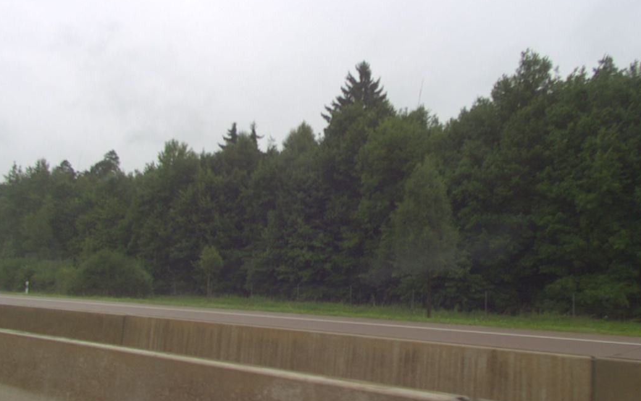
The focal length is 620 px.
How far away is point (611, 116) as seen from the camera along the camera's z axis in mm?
41213

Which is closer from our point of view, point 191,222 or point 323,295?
point 323,295

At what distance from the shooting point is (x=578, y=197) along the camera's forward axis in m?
38.2

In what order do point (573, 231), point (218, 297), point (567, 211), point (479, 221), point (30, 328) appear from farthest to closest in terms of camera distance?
point (218, 297) → point (567, 211) → point (479, 221) → point (573, 231) → point (30, 328)

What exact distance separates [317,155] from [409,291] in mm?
16179

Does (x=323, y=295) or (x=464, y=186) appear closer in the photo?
(x=464, y=186)

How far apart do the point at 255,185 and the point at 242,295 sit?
11.0 metres

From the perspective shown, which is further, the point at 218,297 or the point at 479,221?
the point at 218,297

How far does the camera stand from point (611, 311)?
129ft

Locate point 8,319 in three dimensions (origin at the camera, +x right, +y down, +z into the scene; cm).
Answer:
(-536, 197, 1018)

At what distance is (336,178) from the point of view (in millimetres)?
55115

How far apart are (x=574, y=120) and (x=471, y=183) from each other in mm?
7628

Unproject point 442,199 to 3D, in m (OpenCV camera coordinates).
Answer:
(6.89, 0.01, 35.62)

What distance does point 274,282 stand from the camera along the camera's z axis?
5505cm

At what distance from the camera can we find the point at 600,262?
39312mm

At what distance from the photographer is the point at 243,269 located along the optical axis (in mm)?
58742

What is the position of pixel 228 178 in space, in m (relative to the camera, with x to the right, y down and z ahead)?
(-10.26, -2.38, 68.18)

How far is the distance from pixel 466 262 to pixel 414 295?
4.94m

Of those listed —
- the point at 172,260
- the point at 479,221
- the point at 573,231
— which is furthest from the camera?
the point at 172,260

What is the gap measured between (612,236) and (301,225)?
24.1 meters

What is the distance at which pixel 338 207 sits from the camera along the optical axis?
53.9 meters

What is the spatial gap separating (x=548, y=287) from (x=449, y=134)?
16660 millimetres

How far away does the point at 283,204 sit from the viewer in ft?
189
